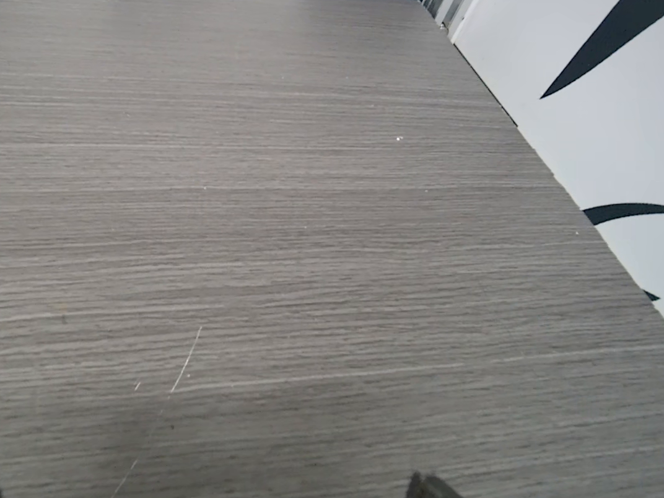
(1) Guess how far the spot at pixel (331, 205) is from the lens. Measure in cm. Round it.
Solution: About 23 cm.
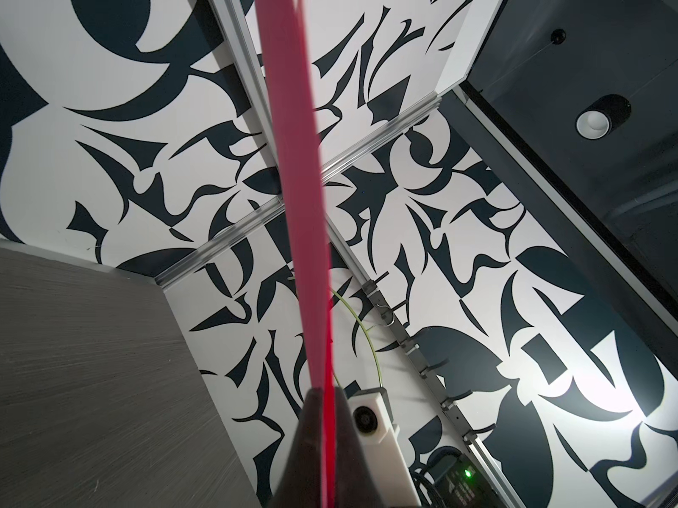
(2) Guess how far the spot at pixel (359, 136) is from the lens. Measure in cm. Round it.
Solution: About 82 cm.
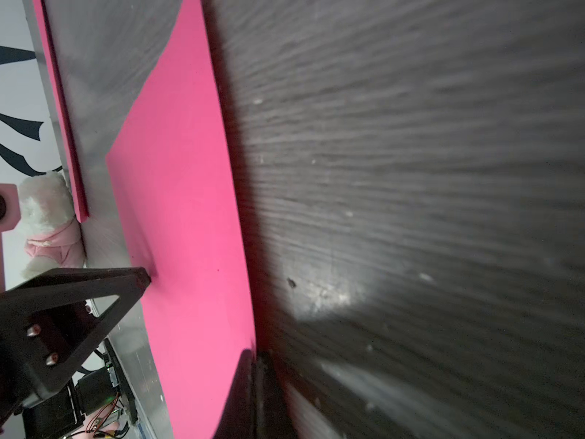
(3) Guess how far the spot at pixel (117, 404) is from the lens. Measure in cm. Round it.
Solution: About 44 cm.
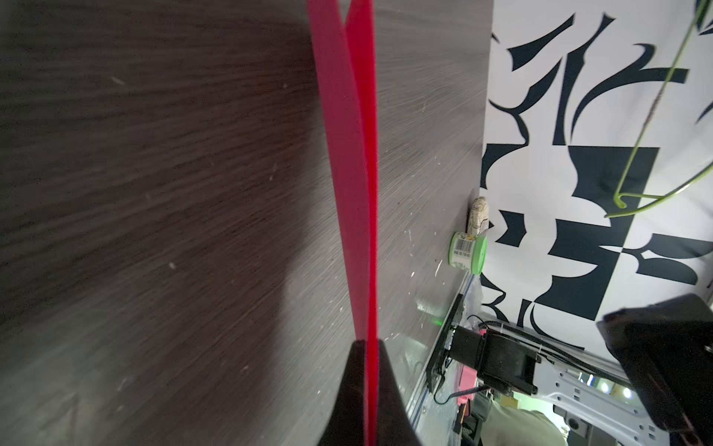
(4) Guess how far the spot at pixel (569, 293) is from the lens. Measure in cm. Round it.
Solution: About 71 cm.
